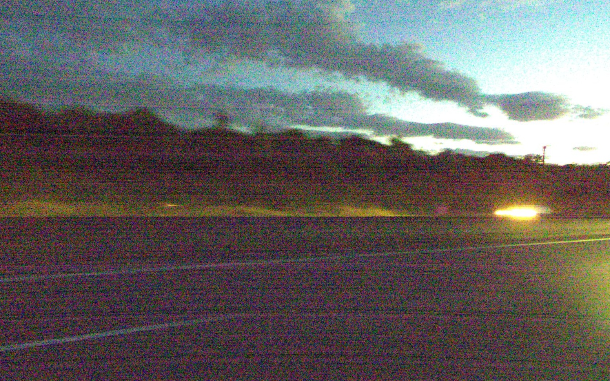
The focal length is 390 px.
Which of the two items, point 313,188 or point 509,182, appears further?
point 509,182

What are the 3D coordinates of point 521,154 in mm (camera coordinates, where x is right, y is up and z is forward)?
(40362, 6428, 73973)

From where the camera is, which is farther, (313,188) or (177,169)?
(313,188)

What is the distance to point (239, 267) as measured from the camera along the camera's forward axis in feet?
27.3

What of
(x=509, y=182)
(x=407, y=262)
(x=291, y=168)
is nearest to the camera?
(x=407, y=262)

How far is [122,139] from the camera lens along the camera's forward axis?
32.7 m

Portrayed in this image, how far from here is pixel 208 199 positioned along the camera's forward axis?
31938 mm

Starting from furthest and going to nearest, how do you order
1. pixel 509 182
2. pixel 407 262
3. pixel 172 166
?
pixel 509 182 > pixel 172 166 > pixel 407 262

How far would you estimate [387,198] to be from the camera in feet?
141

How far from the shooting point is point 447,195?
166ft

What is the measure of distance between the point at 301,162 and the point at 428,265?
31272mm

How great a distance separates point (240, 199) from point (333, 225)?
22.5m

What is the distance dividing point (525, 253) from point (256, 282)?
376 inches

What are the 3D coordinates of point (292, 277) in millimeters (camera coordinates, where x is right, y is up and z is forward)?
(-255, -1616, 7421)

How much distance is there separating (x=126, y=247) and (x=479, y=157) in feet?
204

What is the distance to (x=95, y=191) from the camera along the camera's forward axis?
2808 cm

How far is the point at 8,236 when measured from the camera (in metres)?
7.77

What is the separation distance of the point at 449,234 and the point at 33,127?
33804 millimetres

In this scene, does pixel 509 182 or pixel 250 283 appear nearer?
pixel 250 283

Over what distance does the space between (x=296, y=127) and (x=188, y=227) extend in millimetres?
34118

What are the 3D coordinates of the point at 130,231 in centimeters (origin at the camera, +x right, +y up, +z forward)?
(-417, -94, 908)

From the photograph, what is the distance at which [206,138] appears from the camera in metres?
36.7

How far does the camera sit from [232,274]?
7548 millimetres
